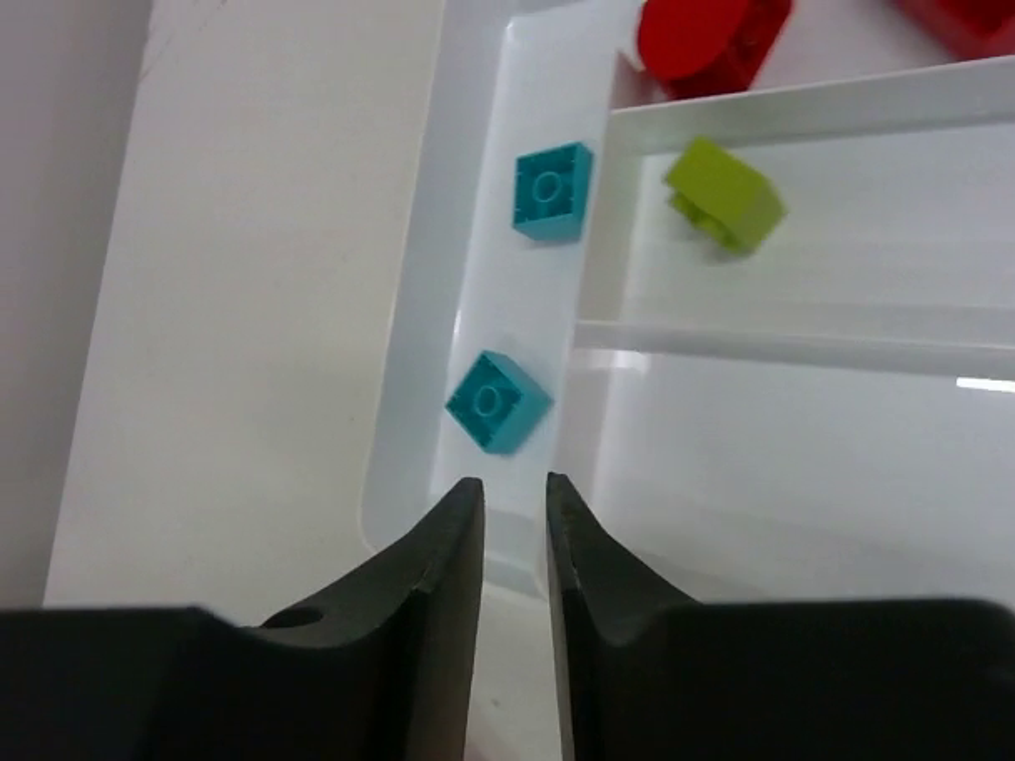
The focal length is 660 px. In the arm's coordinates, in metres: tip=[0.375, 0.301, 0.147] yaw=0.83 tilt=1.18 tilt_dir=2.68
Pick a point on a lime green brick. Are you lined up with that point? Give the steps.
Lime green brick: pixel (725, 199)
Going straight down, the gripper lands at: (696, 512)
Error right in the image ≈ 0.031 m
Error up in the image ≈ 0.098 m
Image right, in the arm's axes = (cos(yaw), sin(yaw)) = (cos(0.83), sin(0.83)) = (0.675, 0.738)
Image up, in the arm's axes = (-sin(yaw), cos(yaw)) = (-0.738, 0.675)
Move = error right * image right + error up * image up = 0.031 * (0.675, 0.738) + 0.098 * (-0.738, 0.675) = (-0.051, 0.089) m
Target = tip + move = (0.375, 0.301) + (-0.051, 0.089) = (0.324, 0.390) m
Distance to move = sqrt((-0.051)^2 + 0.089^2) = 0.103 m
Lined up (within 0.02 m)? 0.103 >= 0.02, so no
